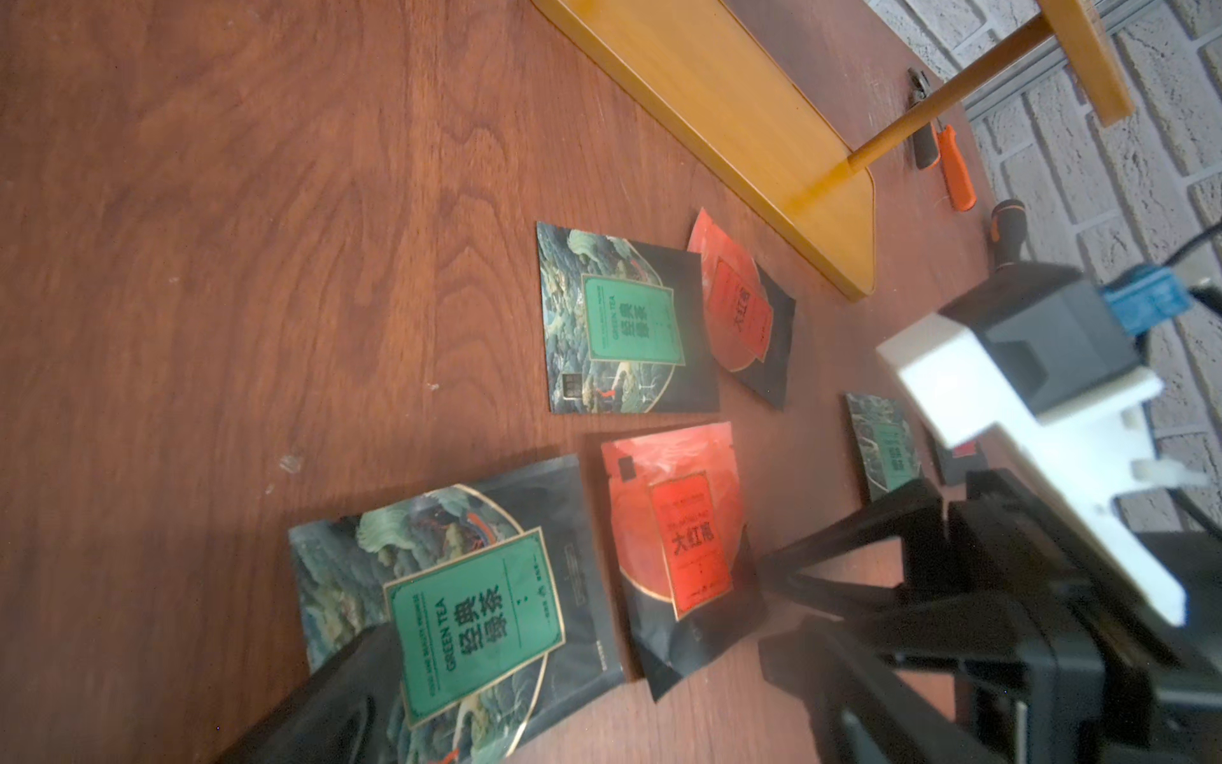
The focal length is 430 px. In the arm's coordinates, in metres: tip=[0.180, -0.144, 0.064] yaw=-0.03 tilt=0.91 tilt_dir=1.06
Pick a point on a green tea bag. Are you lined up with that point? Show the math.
Green tea bag: pixel (476, 608)
Going straight down, the gripper lands at: (513, 604)
Gap right in the picture ≈ -0.013 m
Gap up in the picture ≈ 0.000 m
Picture right, in the arm's axes = (cos(yaw), sin(yaw)) = (cos(-0.03), sin(-0.03)) = (1.000, -0.030)
Picture up, in the arm's axes = (-sin(yaw), cos(yaw)) = (0.030, 1.000)
Move = gap right × picture right + gap up × picture up = -0.013 × (1.000, -0.030) + 0.000 × (0.030, 1.000) = (-0.013, 0.000) m
Target = tip + move = (0.180, -0.144) + (-0.013, 0.000) = (0.167, -0.144) m
Length of the move = √((-0.013)² + 0.000²) = 0.013 m
Lined up (within 0.02 m)? 0.013 < 0.02, so yes
